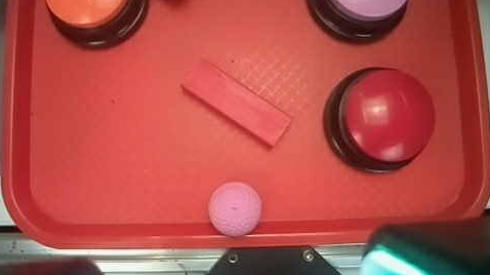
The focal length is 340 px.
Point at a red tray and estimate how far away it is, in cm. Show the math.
Location: (116, 158)
Endpoints: (5, 77), (484, 77)
Size in pixels = 484 - 5 = 479 px
Actual size ~ 40.8 cm
Distance = focal length * actual size / size in pixels = 340 * 40.8 / 479 = 29.0 cm
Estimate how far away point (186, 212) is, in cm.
28.1
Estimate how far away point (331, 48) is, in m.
0.292
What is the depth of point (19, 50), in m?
0.278
